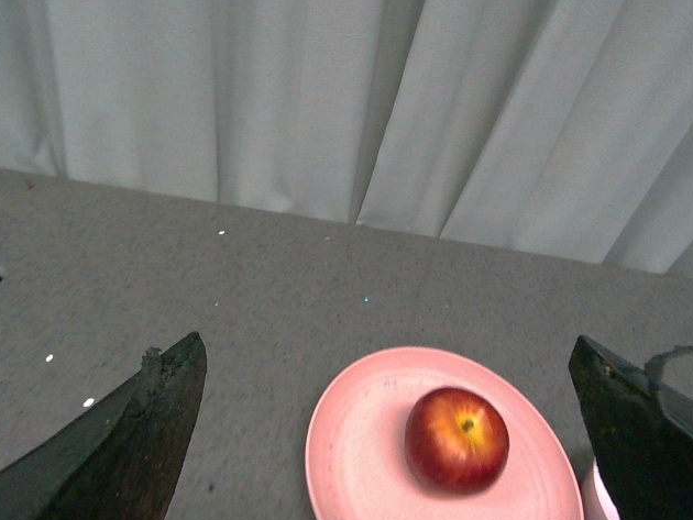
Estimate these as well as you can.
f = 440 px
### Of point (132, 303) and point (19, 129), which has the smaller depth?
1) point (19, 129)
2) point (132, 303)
2)

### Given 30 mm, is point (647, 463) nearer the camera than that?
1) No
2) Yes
1)

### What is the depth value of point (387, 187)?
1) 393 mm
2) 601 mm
2)

